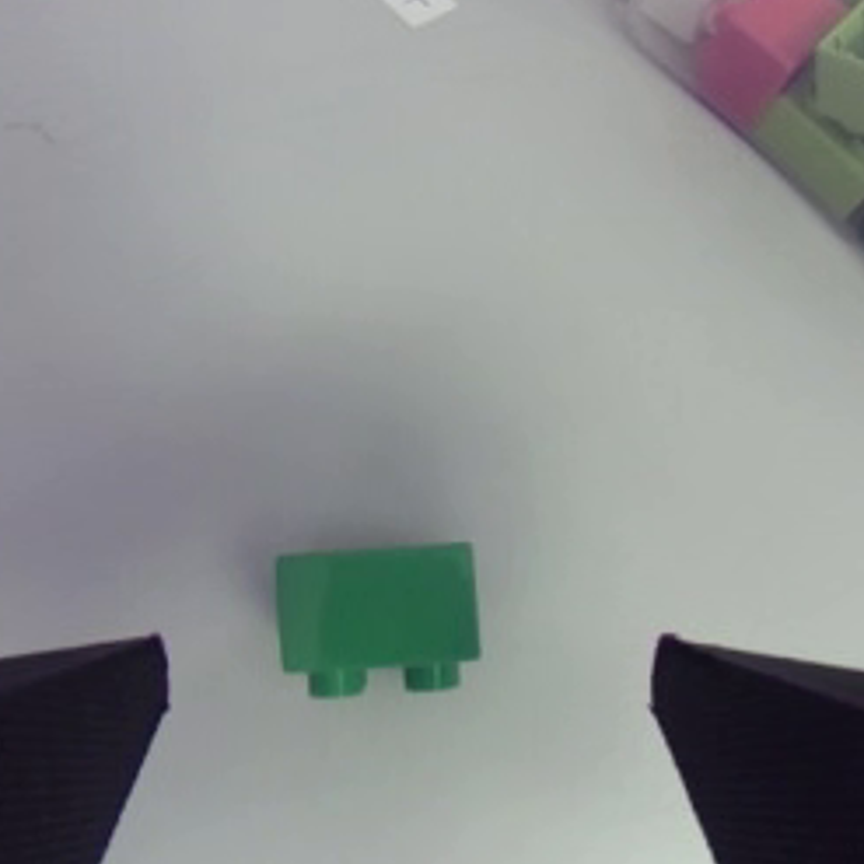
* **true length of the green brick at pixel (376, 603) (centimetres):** 3
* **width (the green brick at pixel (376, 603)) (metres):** 0.02
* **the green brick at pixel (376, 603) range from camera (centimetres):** 12
